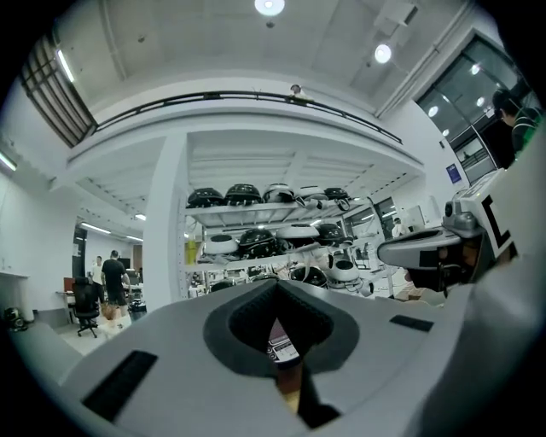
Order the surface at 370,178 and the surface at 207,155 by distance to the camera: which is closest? the surface at 207,155
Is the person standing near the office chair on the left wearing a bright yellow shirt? No, the shirt is dark.
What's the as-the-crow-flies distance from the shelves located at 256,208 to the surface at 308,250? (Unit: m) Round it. 0.52 m
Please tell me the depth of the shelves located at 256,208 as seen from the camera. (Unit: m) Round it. 1.00 m
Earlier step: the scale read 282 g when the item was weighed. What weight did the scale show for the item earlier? The scale showed 282 g.
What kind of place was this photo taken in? It looks like a large indoor workshop or lab with white walls, storage racks and an upper level with a railing.
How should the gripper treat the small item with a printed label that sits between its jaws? Close the jaws slowly and grip it lightly so that it isn't crushed and doesn't slip.
